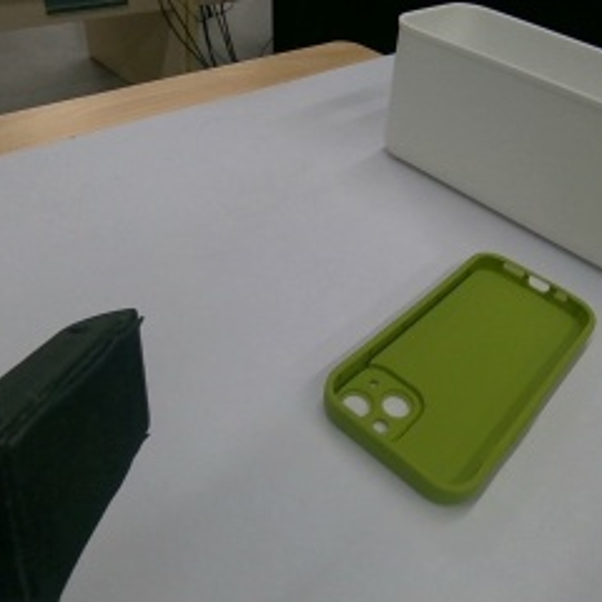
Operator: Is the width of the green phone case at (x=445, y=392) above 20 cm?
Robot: No.
